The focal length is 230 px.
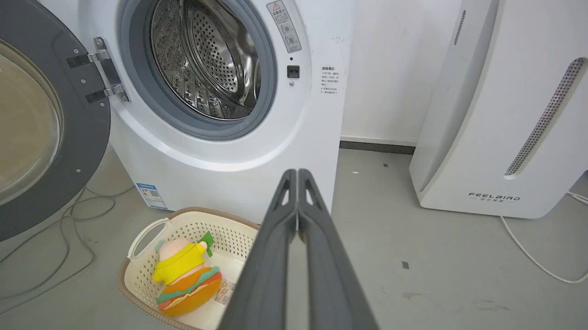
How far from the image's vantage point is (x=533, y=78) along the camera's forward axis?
44.4 centimetres

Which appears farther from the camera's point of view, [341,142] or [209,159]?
[341,142]

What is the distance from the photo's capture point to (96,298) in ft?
1.812

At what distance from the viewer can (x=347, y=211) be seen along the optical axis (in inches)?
30.14

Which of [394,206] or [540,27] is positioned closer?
[540,27]

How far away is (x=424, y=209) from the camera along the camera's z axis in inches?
29.76

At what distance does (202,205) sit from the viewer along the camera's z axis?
0.687 m

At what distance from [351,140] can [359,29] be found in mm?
440

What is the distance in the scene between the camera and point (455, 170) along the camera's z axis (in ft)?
2.041

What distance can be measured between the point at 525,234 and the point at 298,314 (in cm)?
71.8

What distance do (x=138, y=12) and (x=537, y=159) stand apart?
96.8 cm

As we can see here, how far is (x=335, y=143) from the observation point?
0.464m

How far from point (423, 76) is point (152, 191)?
3.342 ft

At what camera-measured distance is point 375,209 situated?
768 millimetres

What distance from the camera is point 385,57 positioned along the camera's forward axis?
2.695 feet

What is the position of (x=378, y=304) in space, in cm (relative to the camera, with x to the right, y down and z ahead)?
(20.3, 33.8, 52.9)

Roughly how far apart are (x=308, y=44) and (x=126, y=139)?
0.525 metres

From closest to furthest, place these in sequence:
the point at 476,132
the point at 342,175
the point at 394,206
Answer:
the point at 476,132 → the point at 394,206 → the point at 342,175

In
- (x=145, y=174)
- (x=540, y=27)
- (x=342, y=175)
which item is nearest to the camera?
(x=540, y=27)

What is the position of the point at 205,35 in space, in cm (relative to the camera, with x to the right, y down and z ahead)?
(-29.8, -43.2, 75.7)

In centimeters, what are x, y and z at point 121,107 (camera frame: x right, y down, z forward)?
(-41.8, -13.3, 53.9)

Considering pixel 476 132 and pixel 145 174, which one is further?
pixel 145 174

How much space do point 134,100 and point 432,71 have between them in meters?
0.948
